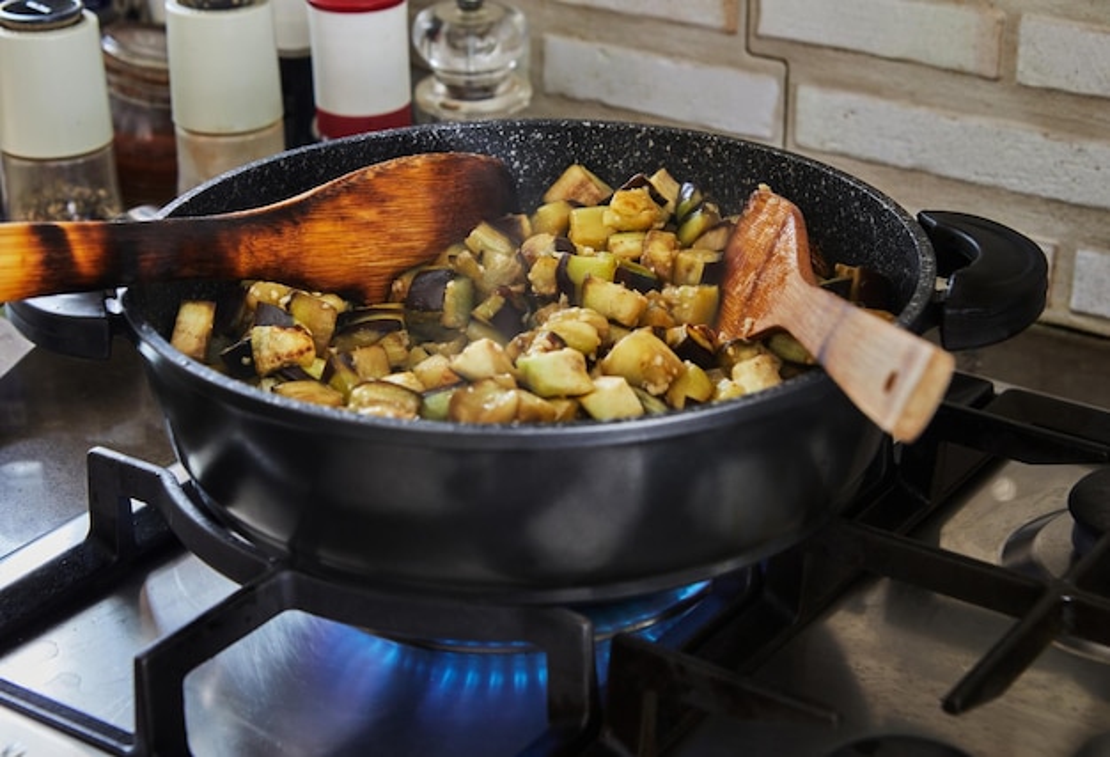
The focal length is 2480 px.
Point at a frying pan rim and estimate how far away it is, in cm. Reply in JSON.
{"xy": [527, 431], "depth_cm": 80.4}
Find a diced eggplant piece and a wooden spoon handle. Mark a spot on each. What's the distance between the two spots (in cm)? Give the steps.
Diced eggplant piece: at (642, 362), depth ≈ 93.4 cm
Wooden spoon handle: at (869, 358), depth ≈ 80.9 cm
Offset in the image plane ≈ 7.0 cm
Depth offset = 93.4 − 80.9 = 12.5 cm
Total distance = √(offset in the image plane² + depth offset²) = √(7.0² + 12.5²) = 14.3 cm
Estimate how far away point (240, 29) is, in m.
1.324
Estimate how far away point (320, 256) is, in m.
0.994
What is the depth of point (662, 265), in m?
1.031
